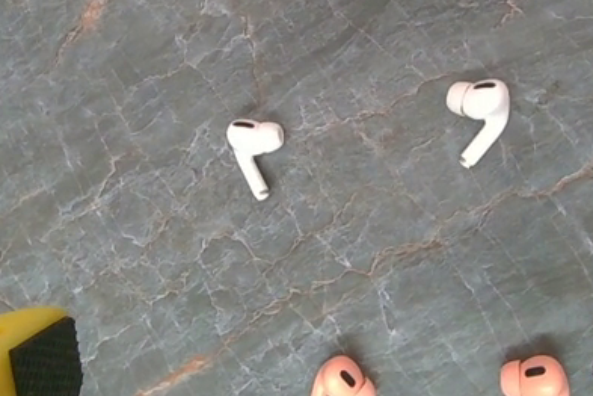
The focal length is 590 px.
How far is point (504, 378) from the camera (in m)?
0.203
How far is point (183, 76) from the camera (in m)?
0.263
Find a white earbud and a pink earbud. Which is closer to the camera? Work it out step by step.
White earbud: at (254, 139), depth ≈ 23.6 cm
Pink earbud: at (534, 381), depth ≈ 19.5 cm
Compare the depths: 19.5 < 23.6
Closer to the camera: pink earbud
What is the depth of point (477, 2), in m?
0.226
